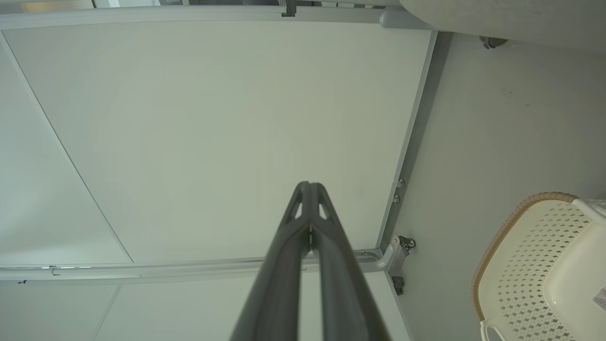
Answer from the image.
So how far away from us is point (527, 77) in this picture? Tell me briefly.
Roughly 463 mm.
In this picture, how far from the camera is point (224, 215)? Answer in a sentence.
I'd estimate 953 mm.
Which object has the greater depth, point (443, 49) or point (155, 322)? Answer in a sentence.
Point (155, 322) is the more distant one.
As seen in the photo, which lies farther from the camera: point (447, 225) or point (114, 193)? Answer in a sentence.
Point (114, 193) is farther.
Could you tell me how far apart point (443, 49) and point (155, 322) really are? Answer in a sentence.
That's roughly 1378 mm.
